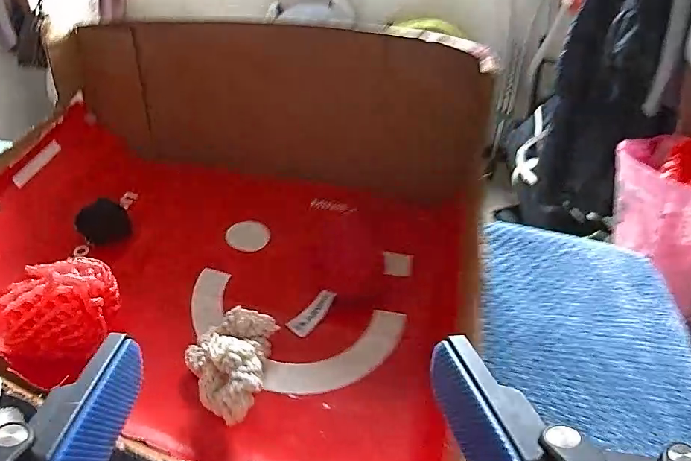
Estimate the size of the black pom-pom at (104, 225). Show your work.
Physical span ≈ 3.8 cm
Opposite edges: (91, 202), (116, 245)
Apparent span = sqrt((116 - 91)^2 + (245 - 202)^2) = 50 px
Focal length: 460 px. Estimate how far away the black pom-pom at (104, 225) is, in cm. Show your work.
Depth = focal length * physical span / apparent span = 460 * 3.8 / 50 = 35.0 cm
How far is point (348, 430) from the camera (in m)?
0.222
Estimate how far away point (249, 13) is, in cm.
171.3
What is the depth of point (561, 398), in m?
0.226
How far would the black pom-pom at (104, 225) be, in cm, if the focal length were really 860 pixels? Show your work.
Depth = focal length * physical span / apparent span = 860 * 3.8 / 50 = 65.4 cm
